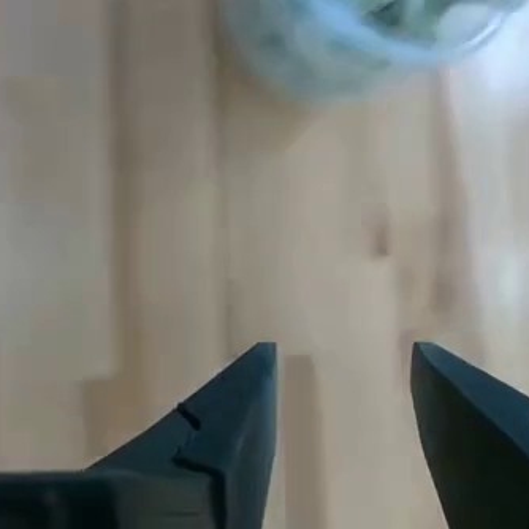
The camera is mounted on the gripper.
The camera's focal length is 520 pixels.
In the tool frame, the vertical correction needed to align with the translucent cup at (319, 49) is 6.8 cm up.
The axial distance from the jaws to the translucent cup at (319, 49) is 10.0 cm.
